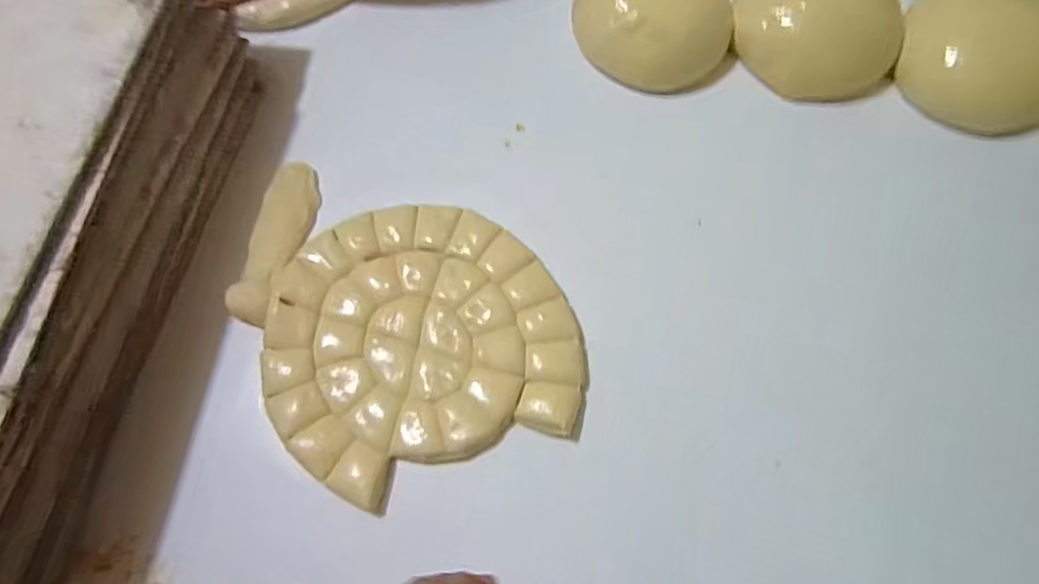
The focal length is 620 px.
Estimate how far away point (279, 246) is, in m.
0.616
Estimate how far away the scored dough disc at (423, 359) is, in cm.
58.4
